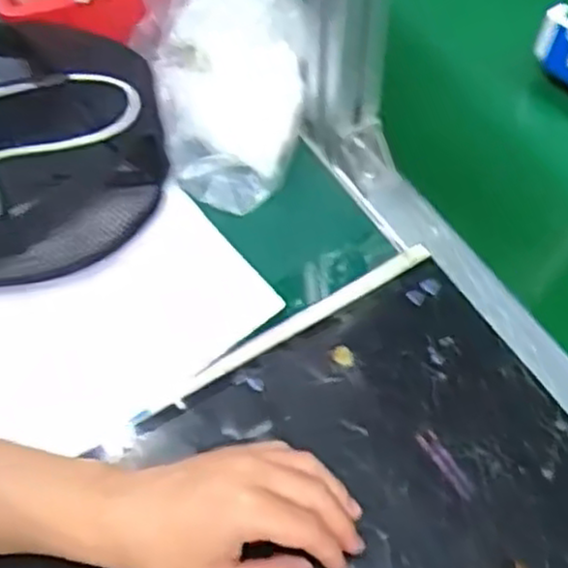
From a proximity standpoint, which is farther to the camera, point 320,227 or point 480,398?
point 320,227

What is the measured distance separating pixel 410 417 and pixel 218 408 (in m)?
0.127

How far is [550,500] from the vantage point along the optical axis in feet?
1.514

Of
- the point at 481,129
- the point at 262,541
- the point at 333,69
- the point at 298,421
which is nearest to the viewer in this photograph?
the point at 262,541

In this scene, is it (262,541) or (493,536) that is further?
(493,536)

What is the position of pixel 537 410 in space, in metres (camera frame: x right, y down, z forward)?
(0.167, 0.084, 0.490)

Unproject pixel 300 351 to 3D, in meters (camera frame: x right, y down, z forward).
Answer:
(0.012, 0.046, 0.523)

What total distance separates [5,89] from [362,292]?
0.322m

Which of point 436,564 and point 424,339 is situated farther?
point 424,339

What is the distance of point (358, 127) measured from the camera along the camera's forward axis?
568 mm

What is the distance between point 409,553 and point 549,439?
11.6 centimetres

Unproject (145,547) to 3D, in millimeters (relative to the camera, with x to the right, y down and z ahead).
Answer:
(-69, 133, 396)

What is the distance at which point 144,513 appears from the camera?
398mm

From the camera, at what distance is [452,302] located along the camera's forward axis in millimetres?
532

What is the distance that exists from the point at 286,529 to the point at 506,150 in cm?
51.3

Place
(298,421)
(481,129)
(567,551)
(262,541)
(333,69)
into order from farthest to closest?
(481,129), (333,69), (298,421), (567,551), (262,541)

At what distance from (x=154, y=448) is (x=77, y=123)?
25.2cm

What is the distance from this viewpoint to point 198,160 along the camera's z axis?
58.6 cm

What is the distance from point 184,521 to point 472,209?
0.556 m

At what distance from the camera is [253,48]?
0.610 metres

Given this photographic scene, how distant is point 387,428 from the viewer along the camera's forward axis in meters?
0.493

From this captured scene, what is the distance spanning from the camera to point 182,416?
504 millimetres

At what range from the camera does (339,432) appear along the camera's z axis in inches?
19.39
